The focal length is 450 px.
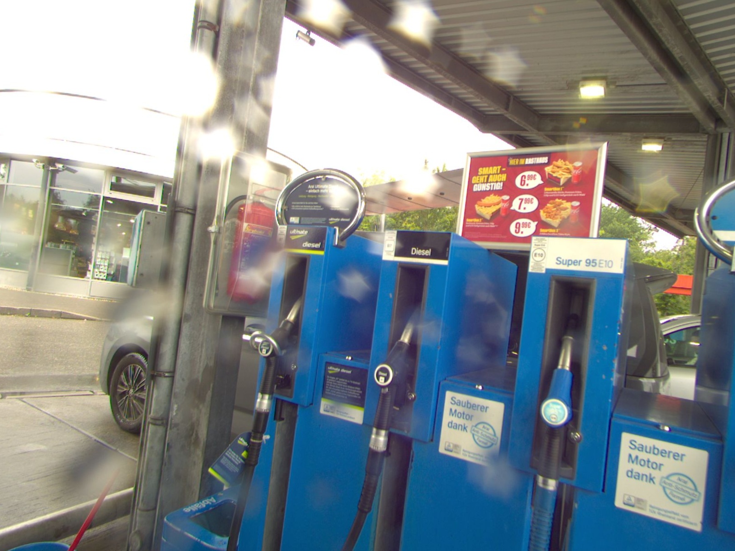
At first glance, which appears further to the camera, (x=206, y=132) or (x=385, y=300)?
(x=206, y=132)

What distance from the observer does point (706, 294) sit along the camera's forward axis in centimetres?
130

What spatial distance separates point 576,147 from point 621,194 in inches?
7.6

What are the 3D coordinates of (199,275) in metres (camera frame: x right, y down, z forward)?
(-0.73, 0.00, 2.01)

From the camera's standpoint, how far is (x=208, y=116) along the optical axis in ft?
6.73

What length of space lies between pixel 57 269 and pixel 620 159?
16.0 m

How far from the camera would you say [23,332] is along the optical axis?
7.88 meters

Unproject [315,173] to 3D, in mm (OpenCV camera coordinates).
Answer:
(-166, -318, 1484)

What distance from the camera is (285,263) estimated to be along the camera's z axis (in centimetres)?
162

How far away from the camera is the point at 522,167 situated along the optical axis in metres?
1.42

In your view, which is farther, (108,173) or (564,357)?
(108,173)

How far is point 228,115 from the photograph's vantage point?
6.75 ft

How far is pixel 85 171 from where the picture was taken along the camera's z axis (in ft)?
47.0

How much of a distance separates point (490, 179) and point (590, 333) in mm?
1089

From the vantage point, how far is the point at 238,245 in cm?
178

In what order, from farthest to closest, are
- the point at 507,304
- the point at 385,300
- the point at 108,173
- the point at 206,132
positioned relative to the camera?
the point at 108,173 → the point at 206,132 → the point at 385,300 → the point at 507,304

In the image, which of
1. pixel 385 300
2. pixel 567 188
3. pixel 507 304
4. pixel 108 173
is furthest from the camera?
pixel 108 173

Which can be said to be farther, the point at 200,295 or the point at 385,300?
the point at 200,295

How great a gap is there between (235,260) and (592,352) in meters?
1.69

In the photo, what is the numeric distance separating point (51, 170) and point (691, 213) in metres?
18.8

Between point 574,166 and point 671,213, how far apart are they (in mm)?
15120

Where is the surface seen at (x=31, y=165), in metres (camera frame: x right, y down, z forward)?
(-10.21, -3.22, 14.32)

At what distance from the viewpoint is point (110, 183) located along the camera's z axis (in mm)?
13542
